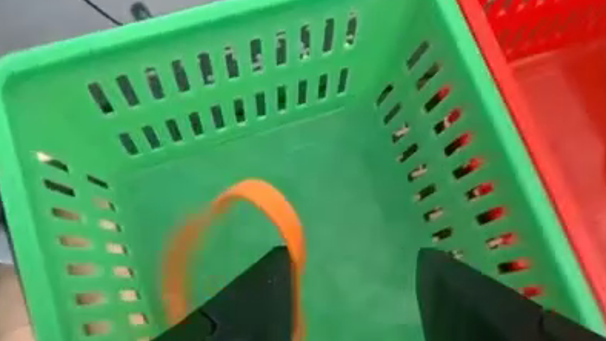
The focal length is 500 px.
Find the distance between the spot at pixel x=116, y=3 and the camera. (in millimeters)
The spot at pixel x=116, y=3 sits about 1264 mm away.
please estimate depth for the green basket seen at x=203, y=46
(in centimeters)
12.4 cm from the camera.
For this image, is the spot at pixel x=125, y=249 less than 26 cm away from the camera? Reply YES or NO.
YES
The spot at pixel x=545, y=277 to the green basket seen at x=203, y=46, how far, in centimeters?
10.0 cm or so.
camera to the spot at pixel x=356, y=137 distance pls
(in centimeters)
Approximately 17.3 cm.
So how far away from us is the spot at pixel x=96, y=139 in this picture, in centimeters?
It's 14.0 cm away.
